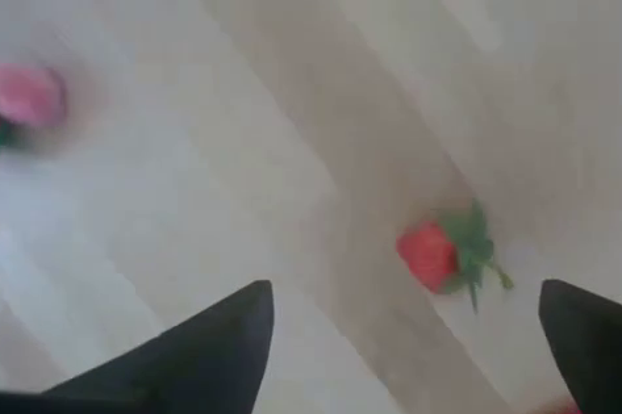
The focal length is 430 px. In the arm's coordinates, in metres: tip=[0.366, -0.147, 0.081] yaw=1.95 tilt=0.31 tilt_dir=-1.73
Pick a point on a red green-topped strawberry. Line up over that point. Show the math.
Red green-topped strawberry: at (447, 249)
Where the gripper would land: (431, 254)
Error right in the picture ≈ 0.006 m
Error up in the picture ≈ 0.002 m
Picture right, in the arm's axes = (cos(yaw), sin(yaw)) = (cos(1.95), sin(1.95)) = (-0.370, 0.929)
Picture up, in the arm's axes = (-sin(yaw), cos(yaw)) = (-0.929, -0.370)
Move = error right · picture right + error up · picture up = 0.006 · (-0.370, 0.929) + 0.002 · (-0.929, -0.370) = (-0.004, 0.005) m
Target = tip + move = (0.366, -0.147) + (-0.004, 0.005) = (0.362, -0.142) m
Length of the move = √((-0.004)² + 0.005²) = 0.006 m
Lined up to begin with (within 0.02 m)? 0.006 < 0.02, so yes
